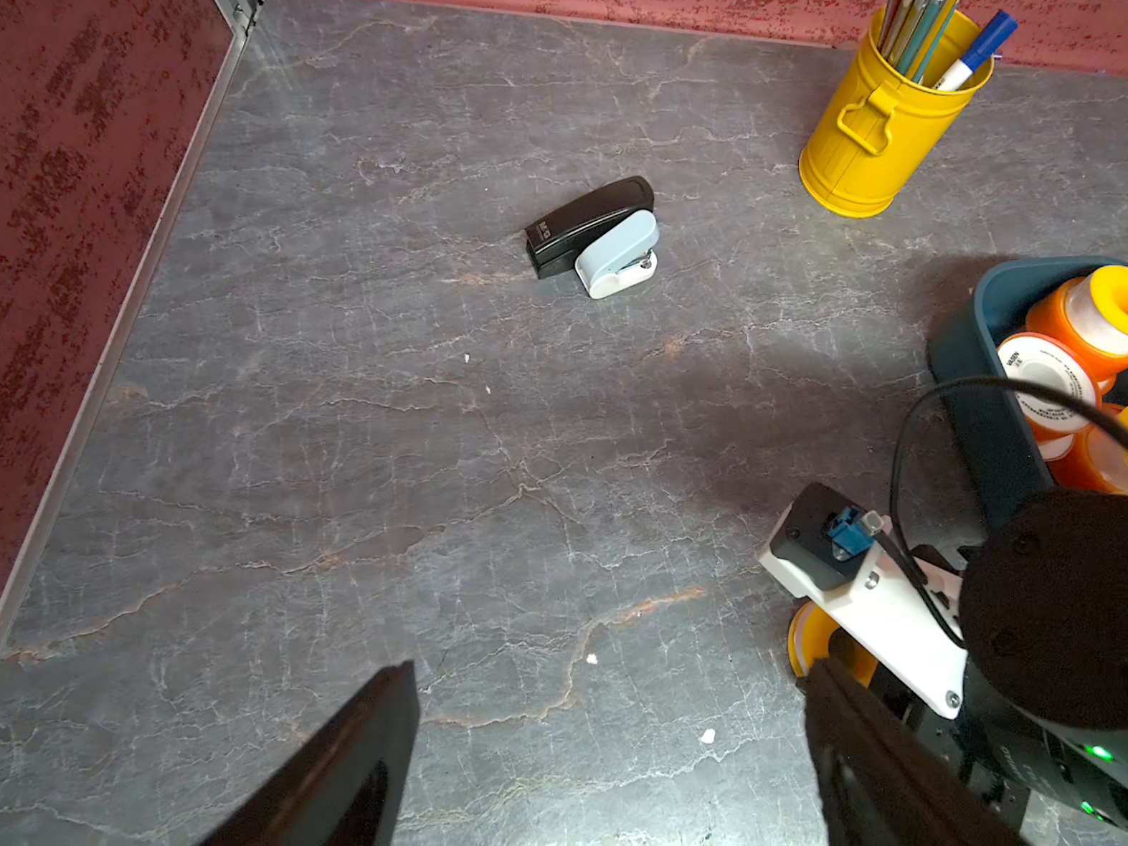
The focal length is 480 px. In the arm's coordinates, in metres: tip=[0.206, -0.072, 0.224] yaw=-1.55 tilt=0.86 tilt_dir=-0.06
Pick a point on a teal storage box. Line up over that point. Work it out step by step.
Teal storage box: at (1017, 474)
Going straight down, the gripper lands at: (576, 641)
Error right in the image ≈ 0.279 m
Error up in the image ≈ 0.091 m
Image right, in the arm's axes = (cos(yaw), sin(yaw)) = (cos(-1.55), sin(-1.55)) = (0.021, -1.000)
Image up, in the arm's axes = (-sin(yaw), cos(yaw)) = (1.000, 0.021)
Move = error right * image right + error up * image up = 0.279 * (0.021, -1.000) + 0.091 * (1.000, 0.021) = (0.097, -0.277) m
Goal = tip + move = (0.206, -0.072) + (0.097, -0.277) = (0.303, -0.349) m
Distance to move = sqrt(0.097^2 + (-0.277)^2) = 0.293 m
Lined up before the move (within 0.02 m)? 0.293 >= 0.02, so no
